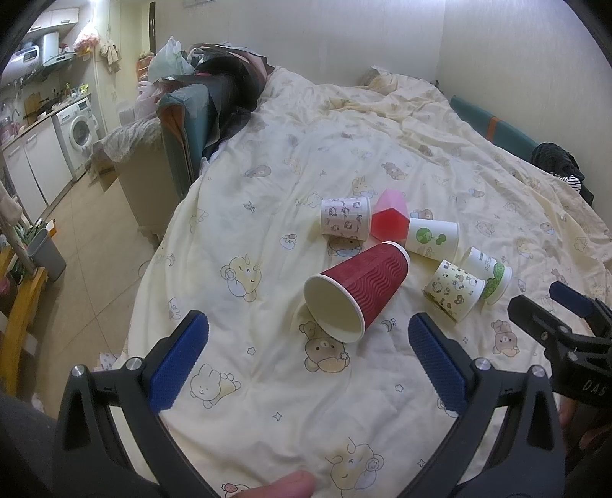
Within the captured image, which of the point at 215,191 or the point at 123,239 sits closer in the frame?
the point at 215,191

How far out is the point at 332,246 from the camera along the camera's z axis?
1.171 feet

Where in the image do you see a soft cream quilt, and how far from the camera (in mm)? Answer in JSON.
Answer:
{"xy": [268, 237], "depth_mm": 349}

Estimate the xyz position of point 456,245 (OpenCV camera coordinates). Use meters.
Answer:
(0.223, -0.001, 0.301)

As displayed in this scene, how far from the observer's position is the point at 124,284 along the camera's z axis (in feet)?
2.77

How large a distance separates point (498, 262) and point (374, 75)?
1.46 metres

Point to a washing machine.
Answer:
(78,132)

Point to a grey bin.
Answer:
[48, 251]

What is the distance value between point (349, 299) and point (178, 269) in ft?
0.67

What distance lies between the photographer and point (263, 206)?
37.9 cm

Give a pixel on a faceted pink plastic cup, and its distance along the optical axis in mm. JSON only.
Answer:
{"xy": [389, 220], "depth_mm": 352}

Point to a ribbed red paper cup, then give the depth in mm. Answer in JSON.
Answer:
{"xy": [362, 291], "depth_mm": 224}

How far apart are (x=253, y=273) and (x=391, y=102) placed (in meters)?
1.17

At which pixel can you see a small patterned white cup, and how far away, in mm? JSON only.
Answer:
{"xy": [345, 220], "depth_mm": 334}

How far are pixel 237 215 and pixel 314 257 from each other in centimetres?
13.0

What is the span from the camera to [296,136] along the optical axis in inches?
23.26

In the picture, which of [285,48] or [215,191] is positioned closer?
[215,191]

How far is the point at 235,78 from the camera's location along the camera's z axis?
834 millimetres

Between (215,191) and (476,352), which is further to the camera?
(215,191)

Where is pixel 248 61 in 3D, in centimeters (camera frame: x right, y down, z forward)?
(-30.5, -95.2, 91.1)

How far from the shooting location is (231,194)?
366mm

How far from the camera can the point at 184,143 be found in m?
0.43

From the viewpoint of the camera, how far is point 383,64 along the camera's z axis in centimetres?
121.5
